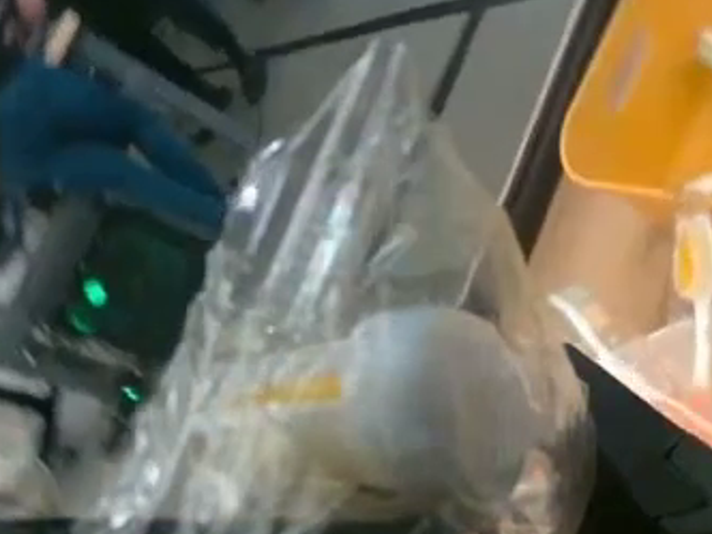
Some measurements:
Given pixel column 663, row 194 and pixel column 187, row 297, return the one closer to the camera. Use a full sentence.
Of pixel column 663, row 194 and pixel column 187, row 297, the camera is closer to pixel column 663, row 194.
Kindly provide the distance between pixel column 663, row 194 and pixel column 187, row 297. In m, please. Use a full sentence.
The direct distance between pixel column 663, row 194 and pixel column 187, row 297 works out to 2.76 meters.
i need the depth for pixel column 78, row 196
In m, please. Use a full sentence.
The distance between the camera and pixel column 78, row 196 comes out to 2.73 meters.
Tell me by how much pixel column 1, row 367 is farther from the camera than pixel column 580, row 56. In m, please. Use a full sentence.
Depth-wise, pixel column 1, row 367 exceeds pixel column 580, row 56 by 2.39 meters.
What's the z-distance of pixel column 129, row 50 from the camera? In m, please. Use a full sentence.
Pixel column 129, row 50 has a depth from the camera of 3.18 meters.
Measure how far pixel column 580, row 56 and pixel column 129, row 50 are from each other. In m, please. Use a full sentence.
Between pixel column 580, row 56 and pixel column 129, row 50, the distance is 3.08 meters.
